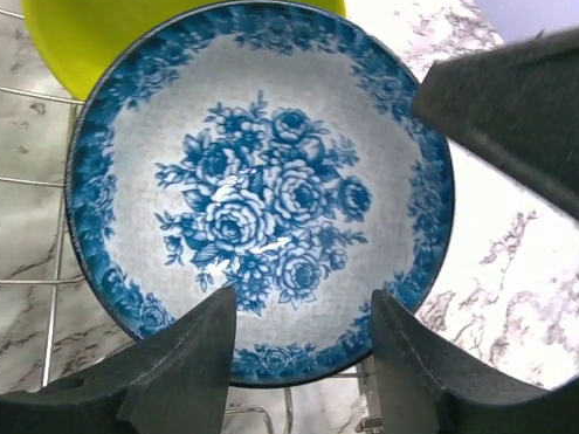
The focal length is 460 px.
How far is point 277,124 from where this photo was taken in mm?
158

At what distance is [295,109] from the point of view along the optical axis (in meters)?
0.156

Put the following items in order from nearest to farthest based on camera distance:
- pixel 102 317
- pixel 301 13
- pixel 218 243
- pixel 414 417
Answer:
pixel 414 417
pixel 301 13
pixel 218 243
pixel 102 317

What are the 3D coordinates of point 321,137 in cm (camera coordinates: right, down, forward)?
(1.1, -2.7, 15.9)

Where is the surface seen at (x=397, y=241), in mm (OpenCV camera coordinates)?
(37, 8, 154)

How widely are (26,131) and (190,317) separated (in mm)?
163

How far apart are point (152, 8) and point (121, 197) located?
9.3 cm

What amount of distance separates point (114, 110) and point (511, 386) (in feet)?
0.410

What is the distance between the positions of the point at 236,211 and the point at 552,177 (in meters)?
0.103

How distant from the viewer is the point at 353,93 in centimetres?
15.1

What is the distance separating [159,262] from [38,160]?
0.114 meters

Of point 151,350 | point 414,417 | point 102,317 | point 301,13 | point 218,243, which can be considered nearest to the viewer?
point 414,417

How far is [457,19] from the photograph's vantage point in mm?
468

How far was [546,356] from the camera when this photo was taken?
1.031ft

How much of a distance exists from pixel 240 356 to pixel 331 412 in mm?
110

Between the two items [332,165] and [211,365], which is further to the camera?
[332,165]

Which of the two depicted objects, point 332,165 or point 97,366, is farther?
point 332,165

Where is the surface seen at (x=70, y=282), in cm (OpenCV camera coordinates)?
(-9.6, 2.9, 20.7)

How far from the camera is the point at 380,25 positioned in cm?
40.0

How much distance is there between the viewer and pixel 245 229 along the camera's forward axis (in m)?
0.160

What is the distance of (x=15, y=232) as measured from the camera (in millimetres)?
207

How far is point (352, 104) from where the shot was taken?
0.153 metres

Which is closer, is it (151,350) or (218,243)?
(151,350)
